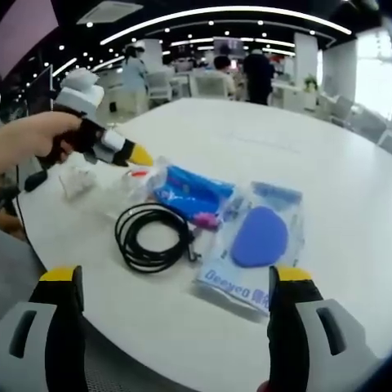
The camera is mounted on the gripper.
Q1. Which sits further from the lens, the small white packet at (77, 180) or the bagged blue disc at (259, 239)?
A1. the small white packet

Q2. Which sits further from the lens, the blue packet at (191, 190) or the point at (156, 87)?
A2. the point at (156, 87)

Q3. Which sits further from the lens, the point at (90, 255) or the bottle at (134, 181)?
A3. the bottle at (134, 181)

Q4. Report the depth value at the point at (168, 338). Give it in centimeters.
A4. 14.1 centimeters

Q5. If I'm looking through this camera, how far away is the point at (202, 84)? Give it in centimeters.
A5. 212.8 centimeters

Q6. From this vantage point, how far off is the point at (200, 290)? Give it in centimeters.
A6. 18.8 centimeters

